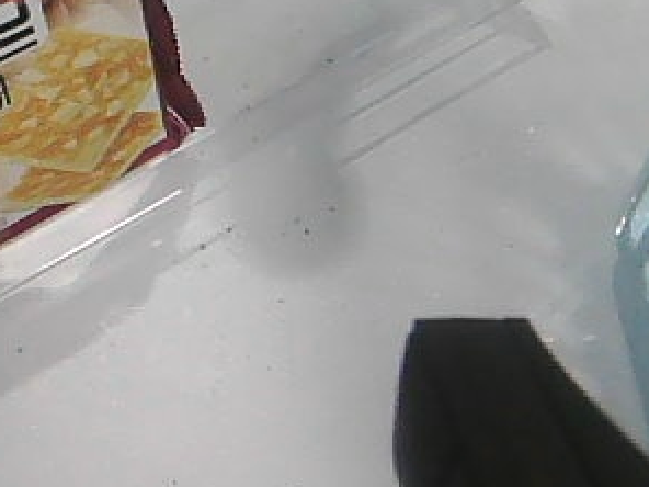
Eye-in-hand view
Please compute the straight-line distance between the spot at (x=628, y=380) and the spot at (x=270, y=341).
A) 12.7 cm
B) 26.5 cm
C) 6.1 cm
A
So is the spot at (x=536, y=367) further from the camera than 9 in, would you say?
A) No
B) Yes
A
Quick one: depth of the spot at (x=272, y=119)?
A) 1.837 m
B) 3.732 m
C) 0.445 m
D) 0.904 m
C
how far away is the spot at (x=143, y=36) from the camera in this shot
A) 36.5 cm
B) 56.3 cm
A
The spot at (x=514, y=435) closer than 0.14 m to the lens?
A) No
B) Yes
B
